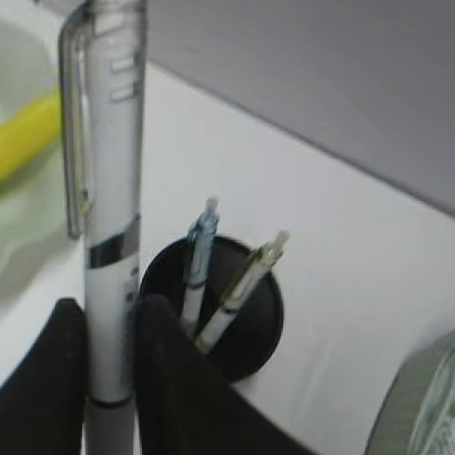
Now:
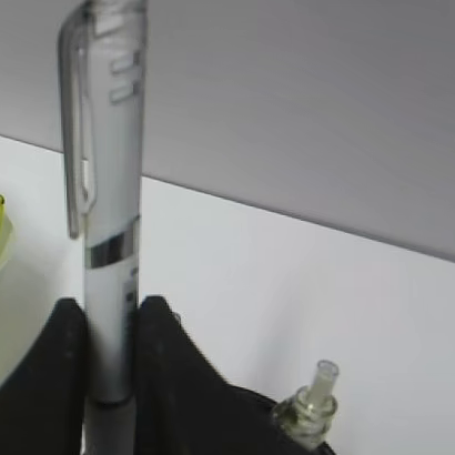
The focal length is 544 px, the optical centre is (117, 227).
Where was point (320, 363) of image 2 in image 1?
[279, 231]
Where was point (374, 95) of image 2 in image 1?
[345, 64]
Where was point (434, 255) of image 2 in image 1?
[353, 167]
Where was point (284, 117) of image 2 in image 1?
[284, 61]
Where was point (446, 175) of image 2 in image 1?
[374, 121]
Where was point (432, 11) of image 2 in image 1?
[392, 28]
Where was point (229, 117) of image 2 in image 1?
[245, 51]
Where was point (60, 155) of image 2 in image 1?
hidden
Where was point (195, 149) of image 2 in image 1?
[214, 65]
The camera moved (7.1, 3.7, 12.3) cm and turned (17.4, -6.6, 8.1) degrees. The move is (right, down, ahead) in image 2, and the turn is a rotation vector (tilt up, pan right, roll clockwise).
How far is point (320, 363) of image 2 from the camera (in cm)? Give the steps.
In image 1: (279, 231)
Lens distortion: small
Without the rotation = (279, 231) rotated by (-17.4, 6.6, -8.1) degrees = (370, 375)
Parallax in x = 370 - 320 = 50 px
Pixels from centre = 370 - 117 = 253 px
Depth = (focal length * move right - pixels from centre * move ahead) / parallax = (544 * 7.1 - 253 * 12.3) / 50 = (3862.4 - 3111.9) / 50 = 750.5 / 50 = 15.0 cm
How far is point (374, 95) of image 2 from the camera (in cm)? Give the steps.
In image 1: (345, 64)
Lens distortion: small
Without the rotation = (345, 64) rotated by (-17.4, 6.6, -8.1) degrees = (394, 195)
Parallax in y = 195 - 95 = 100 px
Pixels from centre = 195 - 227 = -32 px
Depth = (focal length * move down - pixels from centre * move ahead) / parallax = (544 * 3.7 - (-32) * 12.3) / 100 = (2012.8 - (-393.6)) / 100 = 2406.4 / 100 = 24.1 cm
